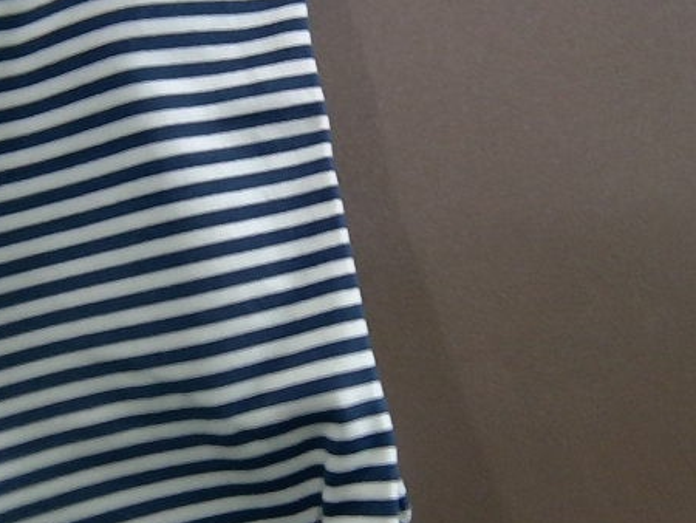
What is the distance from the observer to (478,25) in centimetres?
16.2

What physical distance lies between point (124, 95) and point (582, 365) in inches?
4.47

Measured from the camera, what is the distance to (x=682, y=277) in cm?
16.4

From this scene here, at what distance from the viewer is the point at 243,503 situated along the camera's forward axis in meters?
0.147

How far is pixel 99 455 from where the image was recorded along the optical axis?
143mm

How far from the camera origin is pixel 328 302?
144mm

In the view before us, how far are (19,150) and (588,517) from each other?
14.3 cm

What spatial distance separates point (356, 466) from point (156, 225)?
0.200ft

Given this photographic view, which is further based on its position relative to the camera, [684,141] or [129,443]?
[684,141]

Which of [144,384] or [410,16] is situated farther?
[410,16]

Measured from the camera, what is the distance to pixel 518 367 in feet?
0.531

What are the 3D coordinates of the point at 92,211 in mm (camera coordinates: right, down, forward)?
(-51, -10, 140)

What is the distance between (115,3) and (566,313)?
0.116m

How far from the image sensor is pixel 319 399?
0.462 feet

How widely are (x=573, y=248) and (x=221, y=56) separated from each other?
87 mm

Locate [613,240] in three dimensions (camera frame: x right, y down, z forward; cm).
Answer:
(5.9, -0.5, 16.3)

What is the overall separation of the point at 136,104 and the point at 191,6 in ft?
0.077

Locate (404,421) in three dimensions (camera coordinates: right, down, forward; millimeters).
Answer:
(12, 35, 161)

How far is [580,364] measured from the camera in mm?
163

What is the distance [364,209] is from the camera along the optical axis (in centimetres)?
16.1

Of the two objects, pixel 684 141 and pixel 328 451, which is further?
pixel 684 141
